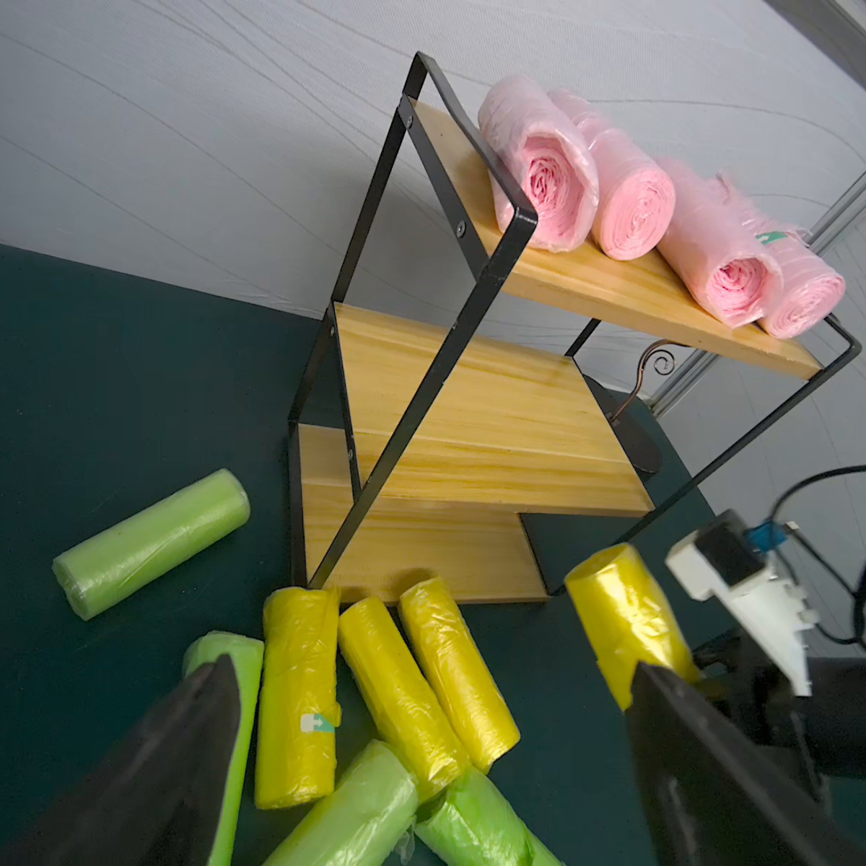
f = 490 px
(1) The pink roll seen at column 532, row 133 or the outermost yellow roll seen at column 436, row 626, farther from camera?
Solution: The outermost yellow roll
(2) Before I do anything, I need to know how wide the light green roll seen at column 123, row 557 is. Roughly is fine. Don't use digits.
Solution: Five centimetres
